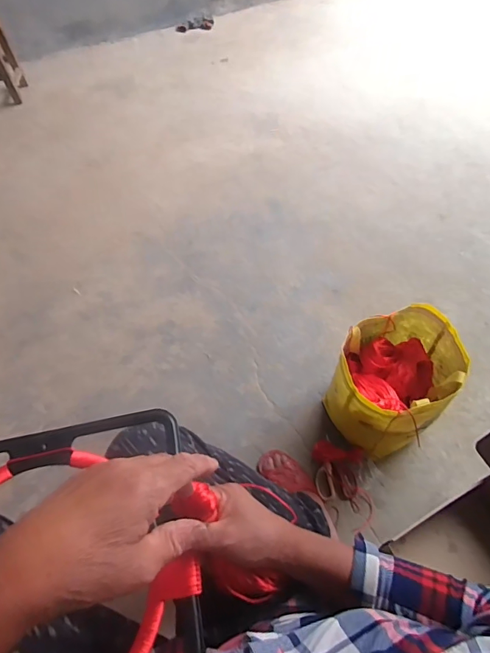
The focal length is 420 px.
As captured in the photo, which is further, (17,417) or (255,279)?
(255,279)

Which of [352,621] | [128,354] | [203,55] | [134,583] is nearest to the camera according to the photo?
[134,583]

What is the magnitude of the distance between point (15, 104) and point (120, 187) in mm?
838

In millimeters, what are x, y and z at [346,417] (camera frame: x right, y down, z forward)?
(211, 189, 877)

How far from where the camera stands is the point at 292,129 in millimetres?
1681

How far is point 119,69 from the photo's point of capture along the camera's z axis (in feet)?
6.68

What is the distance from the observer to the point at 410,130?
5.356 feet

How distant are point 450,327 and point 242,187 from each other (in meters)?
0.93

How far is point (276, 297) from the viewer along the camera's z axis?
3.916ft

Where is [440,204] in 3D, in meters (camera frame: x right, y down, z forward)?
(0.636, -0.398, 1.382)

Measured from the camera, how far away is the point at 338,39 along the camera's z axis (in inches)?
82.93

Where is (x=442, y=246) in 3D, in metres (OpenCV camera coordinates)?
(0.590, -0.239, 1.265)

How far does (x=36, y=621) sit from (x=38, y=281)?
1161 millimetres

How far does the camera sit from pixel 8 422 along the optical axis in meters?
1.02

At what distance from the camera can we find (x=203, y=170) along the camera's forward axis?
1550 mm

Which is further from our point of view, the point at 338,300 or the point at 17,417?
the point at 338,300

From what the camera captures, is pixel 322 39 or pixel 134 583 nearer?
pixel 134 583

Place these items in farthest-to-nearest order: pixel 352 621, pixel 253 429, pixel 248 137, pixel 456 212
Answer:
pixel 248 137 > pixel 456 212 > pixel 253 429 > pixel 352 621

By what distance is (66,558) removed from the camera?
0.785ft

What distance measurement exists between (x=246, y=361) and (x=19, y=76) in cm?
171.5

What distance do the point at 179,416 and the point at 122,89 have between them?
1.61 m

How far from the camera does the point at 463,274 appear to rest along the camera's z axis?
3.970ft

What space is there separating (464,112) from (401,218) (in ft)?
2.50
